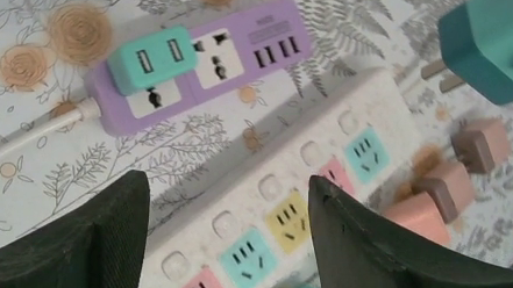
- Taking horizontal pixel position as a number rising toward the right, does the light teal plug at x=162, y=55 score lower than the purple socket block at x=268, y=36?
- yes
- If you crop this photo from the top edge downward, is the white power strip the last of the two to be cut away, compared with the purple socket block at x=268, y=36?
- yes
- In photo terms, if a rope tied to the light teal plug is pulled rightwards, does the light teal plug move toward the centre or away from the centre?
- toward the centre
